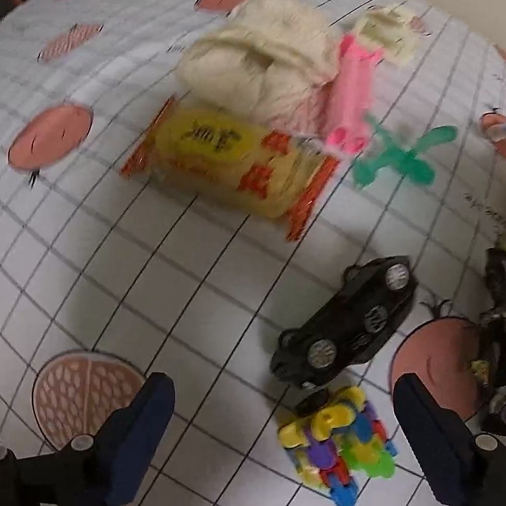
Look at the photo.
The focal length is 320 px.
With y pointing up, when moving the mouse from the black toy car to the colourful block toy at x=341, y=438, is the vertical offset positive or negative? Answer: negative
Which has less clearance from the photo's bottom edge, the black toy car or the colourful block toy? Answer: the colourful block toy
